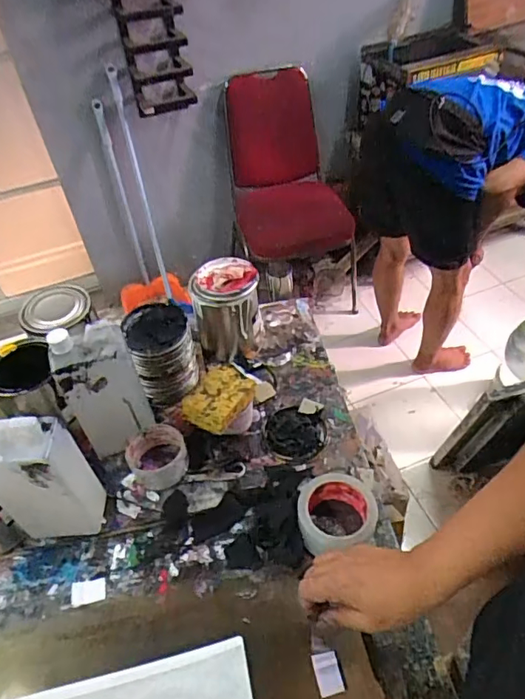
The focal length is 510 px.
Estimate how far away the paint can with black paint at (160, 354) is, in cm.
79.9
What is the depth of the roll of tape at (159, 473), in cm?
73.3
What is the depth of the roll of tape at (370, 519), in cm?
66.0
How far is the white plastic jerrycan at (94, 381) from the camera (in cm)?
70.0
